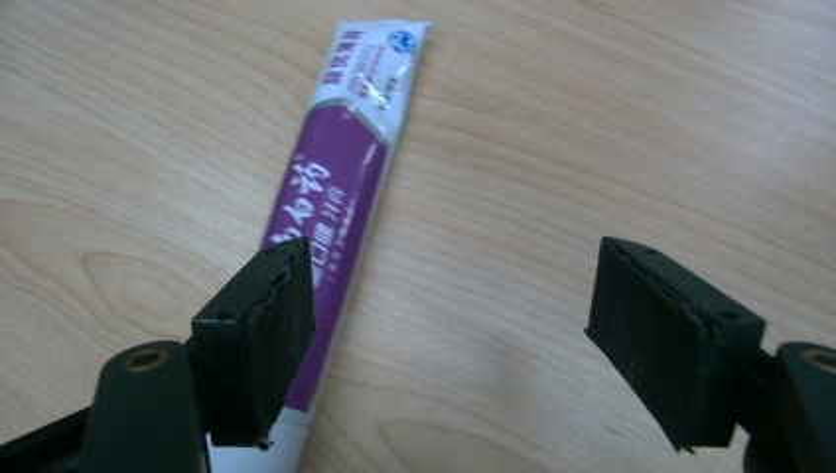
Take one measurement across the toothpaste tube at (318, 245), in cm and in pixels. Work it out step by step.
True span ≈ 3.1 cm
Endpoints: (266, 229), (357, 257)
Apparent span = √((357 - 266)² + (257 - 229)²) = 95 px
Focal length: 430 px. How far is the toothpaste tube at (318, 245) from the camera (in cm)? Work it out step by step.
Depth = focal length × true span / apparent span = 430 × 3.1 / 95 = 14.0 cm
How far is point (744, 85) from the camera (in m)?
0.200
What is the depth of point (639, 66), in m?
0.204
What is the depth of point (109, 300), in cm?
15.3
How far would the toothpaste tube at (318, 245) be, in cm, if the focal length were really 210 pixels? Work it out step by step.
Depth = focal length × true span / apparent span = 210 × 3.1 / 95 = 6.9 cm
